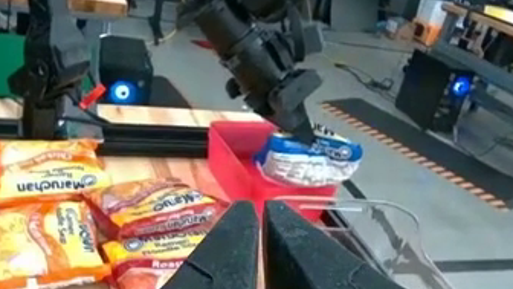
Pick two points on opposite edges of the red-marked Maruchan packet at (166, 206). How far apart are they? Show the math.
Actual span ≈ 14.2 cm
Endpoints: (97, 214), (220, 200)
Span in pixels = √((220 - 97)² + (214 - 200)²) = 124 px
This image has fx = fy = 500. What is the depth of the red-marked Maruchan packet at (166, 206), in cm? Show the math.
Distance from the camera = focal length · actual span / span in pixels = 500 · 14.2 / 124 = 57.3 cm
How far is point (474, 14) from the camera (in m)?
3.29
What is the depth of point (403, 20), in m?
5.72
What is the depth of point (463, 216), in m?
2.57
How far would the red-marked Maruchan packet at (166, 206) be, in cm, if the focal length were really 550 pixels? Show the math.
Distance from the camera = focal length · actual span / span in pixels = 550 · 14.2 / 124 = 63.0 cm
